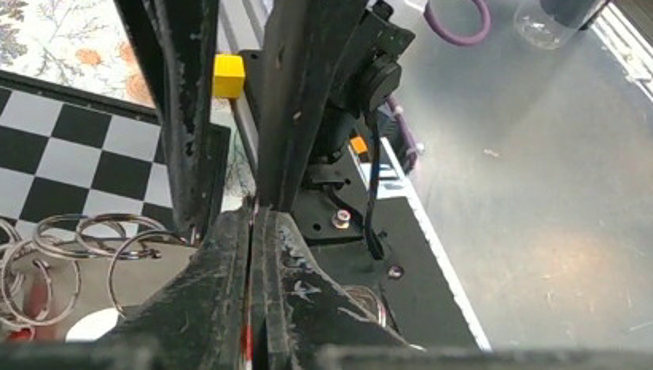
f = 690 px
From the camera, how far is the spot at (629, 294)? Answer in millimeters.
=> 583 mm.
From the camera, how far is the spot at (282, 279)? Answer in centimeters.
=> 10 cm.
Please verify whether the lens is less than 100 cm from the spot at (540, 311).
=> Yes.
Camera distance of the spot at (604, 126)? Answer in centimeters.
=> 73 cm.
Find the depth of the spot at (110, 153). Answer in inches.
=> 18 in.
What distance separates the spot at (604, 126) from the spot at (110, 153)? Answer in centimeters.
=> 51 cm.
